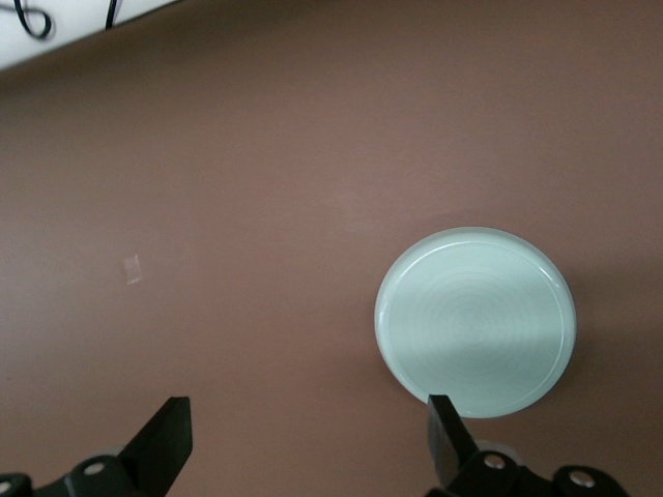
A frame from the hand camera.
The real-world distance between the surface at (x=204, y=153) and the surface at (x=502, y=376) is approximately 37.4cm.
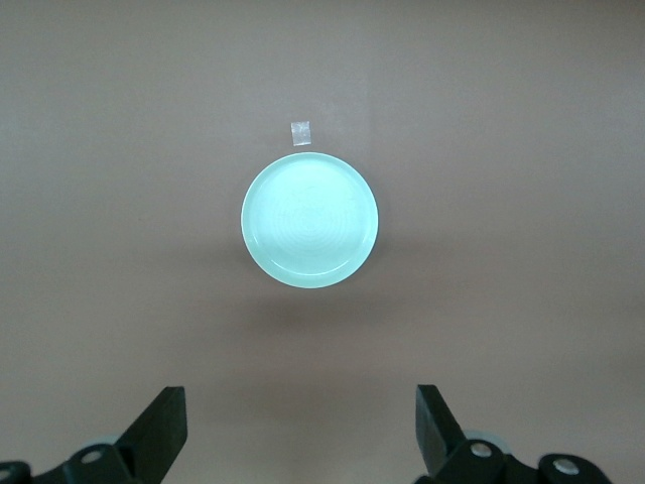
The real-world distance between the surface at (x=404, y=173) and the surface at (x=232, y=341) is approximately 34.4cm.
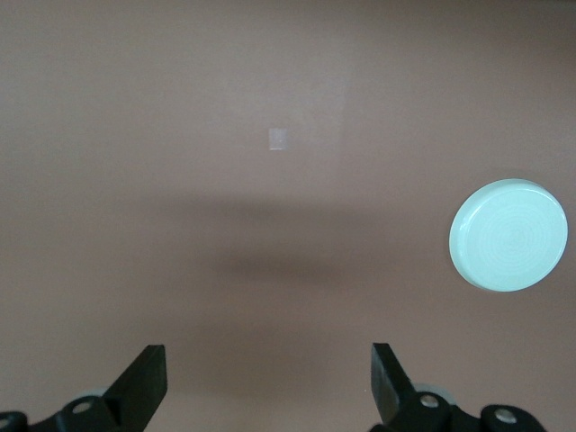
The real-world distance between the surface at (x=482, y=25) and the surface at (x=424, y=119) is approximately 14.5cm.
